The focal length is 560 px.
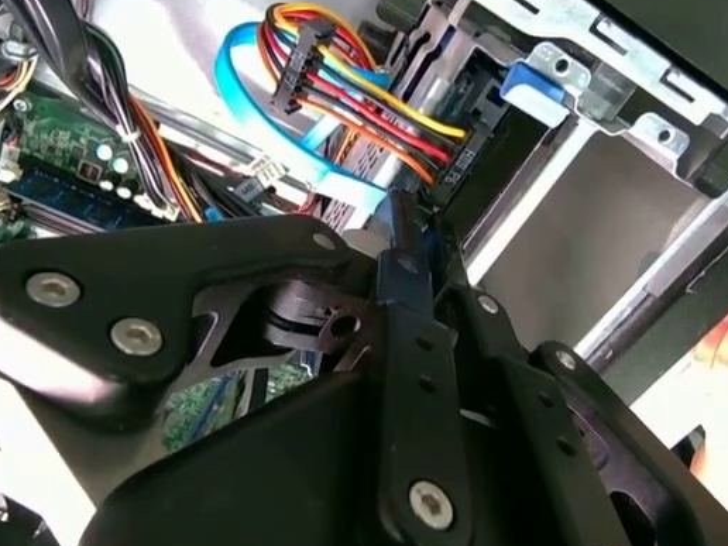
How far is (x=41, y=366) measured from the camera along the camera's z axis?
0.217 feet

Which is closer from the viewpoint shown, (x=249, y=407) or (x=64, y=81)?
(x=64, y=81)

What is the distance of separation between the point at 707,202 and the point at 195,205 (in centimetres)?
19.9

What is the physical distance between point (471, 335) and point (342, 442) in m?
0.04

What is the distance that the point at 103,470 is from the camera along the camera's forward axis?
6.6 cm

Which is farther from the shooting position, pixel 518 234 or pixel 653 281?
pixel 518 234

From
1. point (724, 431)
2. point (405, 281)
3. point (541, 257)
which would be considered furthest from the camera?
point (724, 431)

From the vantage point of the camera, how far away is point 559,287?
0.23 metres

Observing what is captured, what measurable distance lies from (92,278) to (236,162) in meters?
0.24

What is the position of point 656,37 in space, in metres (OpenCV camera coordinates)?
(0.064, -0.052, 0.120)

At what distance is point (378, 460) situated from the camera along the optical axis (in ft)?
0.22

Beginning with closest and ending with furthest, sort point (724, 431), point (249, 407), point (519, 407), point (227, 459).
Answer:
point (227, 459) < point (519, 407) < point (249, 407) < point (724, 431)

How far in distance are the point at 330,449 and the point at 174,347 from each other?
0.02m

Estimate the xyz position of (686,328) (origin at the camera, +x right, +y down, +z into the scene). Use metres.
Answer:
(0.094, 0.016, 0.161)

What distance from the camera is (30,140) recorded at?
28.5 cm

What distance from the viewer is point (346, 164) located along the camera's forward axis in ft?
0.73

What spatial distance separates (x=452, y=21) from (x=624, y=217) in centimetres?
9.6

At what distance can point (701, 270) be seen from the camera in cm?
15.2

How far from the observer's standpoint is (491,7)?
12.0cm

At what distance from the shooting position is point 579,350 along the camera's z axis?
0.17m

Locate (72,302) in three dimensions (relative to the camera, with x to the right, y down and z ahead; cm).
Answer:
(-3.7, 0.4, 7.1)

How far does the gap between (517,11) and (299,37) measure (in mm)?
53

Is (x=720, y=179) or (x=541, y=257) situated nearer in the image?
(x=720, y=179)
